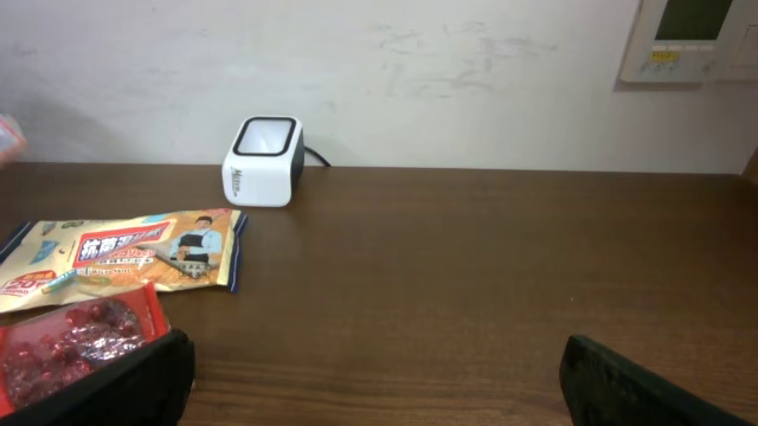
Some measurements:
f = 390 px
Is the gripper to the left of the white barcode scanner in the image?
no
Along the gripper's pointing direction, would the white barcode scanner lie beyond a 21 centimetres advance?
yes
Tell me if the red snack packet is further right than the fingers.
no
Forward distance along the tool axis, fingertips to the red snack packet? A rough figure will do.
Along where the gripper points, the separation between its tips and the red snack packet is 12 centimetres.
